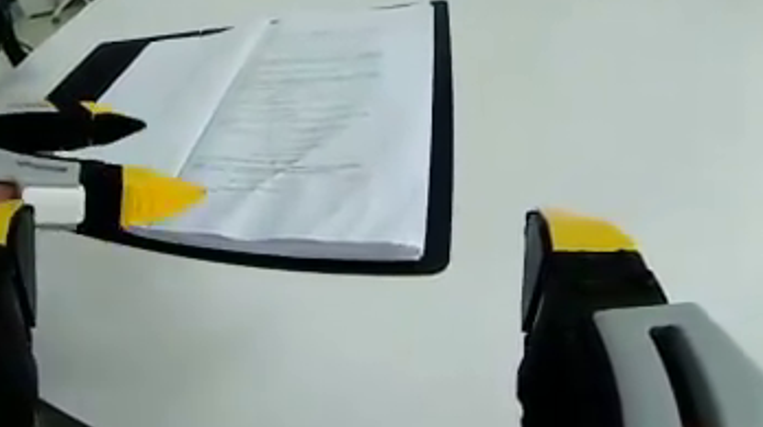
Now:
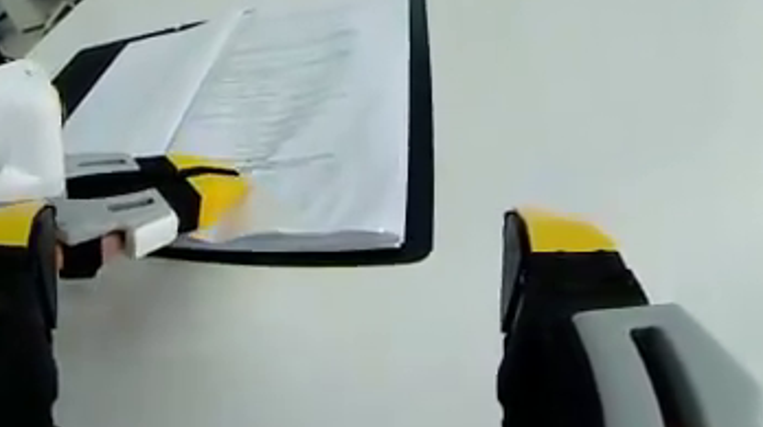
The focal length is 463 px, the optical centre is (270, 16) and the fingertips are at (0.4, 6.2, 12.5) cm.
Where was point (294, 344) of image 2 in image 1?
[316, 346]
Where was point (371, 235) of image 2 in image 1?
[392, 246]
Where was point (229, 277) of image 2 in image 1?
[253, 279]
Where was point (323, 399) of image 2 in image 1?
[342, 399]
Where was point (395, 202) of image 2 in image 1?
[416, 217]
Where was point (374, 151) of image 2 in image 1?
[397, 166]
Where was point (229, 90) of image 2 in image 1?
[256, 97]
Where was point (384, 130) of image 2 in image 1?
[408, 146]
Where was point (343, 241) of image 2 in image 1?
[365, 251]
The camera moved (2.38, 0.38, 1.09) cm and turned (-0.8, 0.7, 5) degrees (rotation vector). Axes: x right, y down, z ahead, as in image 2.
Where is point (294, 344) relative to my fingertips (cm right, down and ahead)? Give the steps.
Match in image 1: (316, 346)
Lens distortion: too large to triangulate
Estimated depth: about 18.7 cm
Right of the camera: about 1.2 cm
Down from the camera: about 16.3 cm
From the fingertips = (right, down, depth) - fingertips = (1.2, 16.3, 18.7) - (0.4, 6.2, 12.5) = (0.8, 10.1, 6.2) cm
Would closing now pinch that exact spot? no
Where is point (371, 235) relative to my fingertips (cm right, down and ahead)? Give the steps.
Match in image 1: (392, 246)
Lens distortion: too large to triangulate
Estimated depth: about 21.8 cm
Right of the camera: about 5.2 cm
Down from the camera: about 11.4 cm
From the fingertips = (right, down, depth) - fingertips = (5.2, 11.4, 21.8) - (0.4, 6.2, 12.5) = (4.8, 5.2, 9.3) cm
Would closing now pinch that exact spot? no
